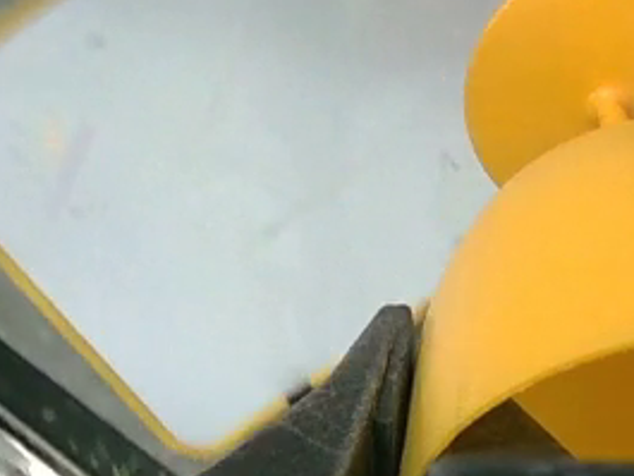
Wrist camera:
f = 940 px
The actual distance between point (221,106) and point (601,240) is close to 32.5 cm.
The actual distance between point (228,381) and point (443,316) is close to 34.6 cm.
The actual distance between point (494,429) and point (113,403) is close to 44.8 cm.
